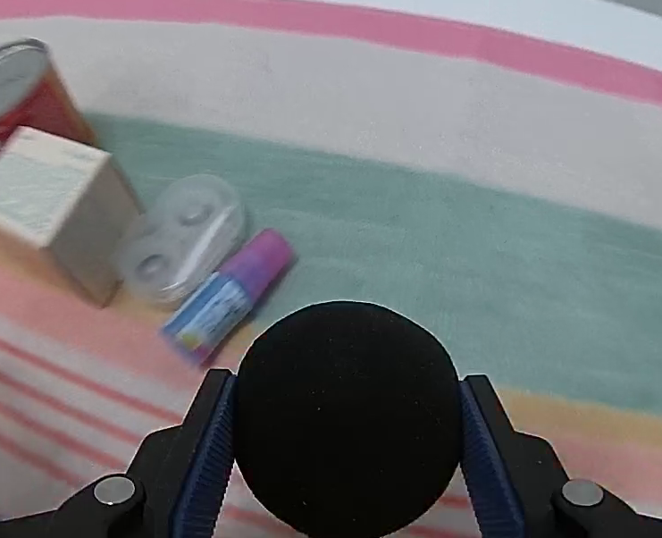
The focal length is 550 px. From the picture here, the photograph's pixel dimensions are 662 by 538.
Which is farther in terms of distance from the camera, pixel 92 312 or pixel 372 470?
pixel 92 312

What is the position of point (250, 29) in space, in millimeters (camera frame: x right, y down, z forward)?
(-47, -136, 291)

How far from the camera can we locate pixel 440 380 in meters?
0.116

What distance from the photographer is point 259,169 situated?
240 mm

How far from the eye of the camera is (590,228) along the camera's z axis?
0.216 metres

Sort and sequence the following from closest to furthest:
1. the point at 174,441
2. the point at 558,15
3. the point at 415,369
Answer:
the point at 174,441
the point at 415,369
the point at 558,15

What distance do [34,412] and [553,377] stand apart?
0.199m

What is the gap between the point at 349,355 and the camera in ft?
0.390

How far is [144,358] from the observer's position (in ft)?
0.656

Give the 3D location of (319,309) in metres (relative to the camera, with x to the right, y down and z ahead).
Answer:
(-0.003, 0.009, 0.126)

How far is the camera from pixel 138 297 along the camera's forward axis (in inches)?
8.38

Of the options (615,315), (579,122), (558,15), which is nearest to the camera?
(615,315)

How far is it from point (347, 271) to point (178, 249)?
66 millimetres

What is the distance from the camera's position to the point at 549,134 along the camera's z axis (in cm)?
24.2

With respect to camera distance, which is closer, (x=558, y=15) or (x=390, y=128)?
(x=390, y=128)

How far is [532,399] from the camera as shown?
184mm

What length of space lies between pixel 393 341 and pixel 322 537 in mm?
46

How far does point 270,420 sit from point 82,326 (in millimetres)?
129

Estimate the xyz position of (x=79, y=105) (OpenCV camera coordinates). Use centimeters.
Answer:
(-13.9, -8.8, 27.1)

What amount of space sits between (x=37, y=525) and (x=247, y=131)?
0.682 ft

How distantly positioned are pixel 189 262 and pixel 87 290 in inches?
1.67

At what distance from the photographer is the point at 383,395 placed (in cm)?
11.4

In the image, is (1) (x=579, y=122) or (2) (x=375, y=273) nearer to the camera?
(2) (x=375, y=273)
